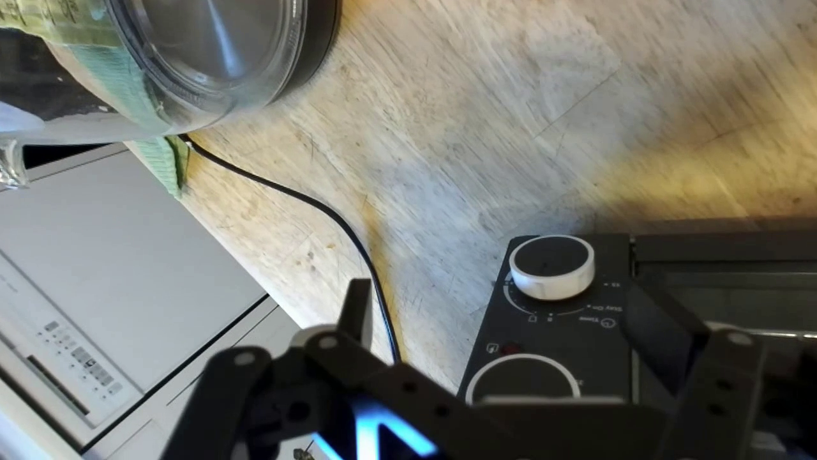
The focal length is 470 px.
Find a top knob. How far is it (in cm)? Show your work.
Pixel: (554, 257)
Opposite edges: (510, 268), (594, 268)
Size in pixels = 594 - 510 = 84 px
Actual size ≈ 4.0 cm
Depth = focal length · actual size / size in pixels = 470 · 4.0 / 84 = 22.4 cm
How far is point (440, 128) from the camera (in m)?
0.311
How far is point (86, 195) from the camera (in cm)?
123.3
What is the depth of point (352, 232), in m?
0.374
